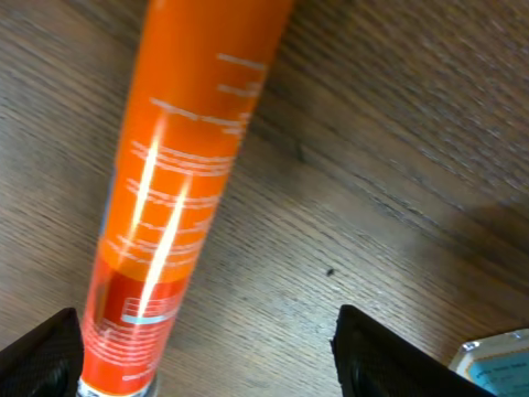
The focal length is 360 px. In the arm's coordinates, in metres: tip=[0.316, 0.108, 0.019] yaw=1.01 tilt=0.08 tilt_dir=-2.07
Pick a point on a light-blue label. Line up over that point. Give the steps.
Light-blue label: pixel (520, 374)
Going straight down, the gripper lands at: (216, 259)
Error right in the image ≈ 0.106 m
Error up in the image ≈ -0.033 m
Image right, in the arm's axes = (cos(yaw), sin(yaw)) = (cos(1.01), sin(1.01)) = (0.532, 0.847)
Image up, in the arm's axes = (-sin(yaw), cos(yaw)) = (-0.847, 0.532)
Move = error right · image right + error up · image up = 0.106 · (0.532, 0.847) + (-0.033) · (-0.847, 0.532) = (0.084, 0.072) m
Target = tip + move = (0.316, 0.108) + (0.084, 0.072) = (0.400, 0.180) m
Length of the move = √(0.084² + 0.072²) = 0.111 m
Lined up before moving (within 0.02 m)? 0.111 ≥ 0.02, so no
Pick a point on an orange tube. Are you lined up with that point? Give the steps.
Orange tube: pixel (208, 38)
Going straight down, the gripper lands at: (216, 259)
Error right in the image ≈ -0.001 m
Error up in the image ≈ 0.070 m
Image right, in the arm's axes = (cos(yaw), sin(yaw)) = (cos(1.01), sin(1.01)) = (0.532, 0.847)
Image up, in the arm's axes = (-sin(yaw), cos(yaw)) = (-0.847, 0.532)
Move = error right · image right + error up · image up = -0.001 · (0.532, 0.847) + 0.070 · (-0.847, 0.532) = (-0.060, 0.036) m
Target = tip + move = (0.316, 0.108) + (-0.060, 0.036) = (0.256, 0.144) m
Length of the move = √((-0.060)² + 0.036²) = 0.070 m
Lined up (within 0.02 m)? 0.070 ≥ 0.02, so no
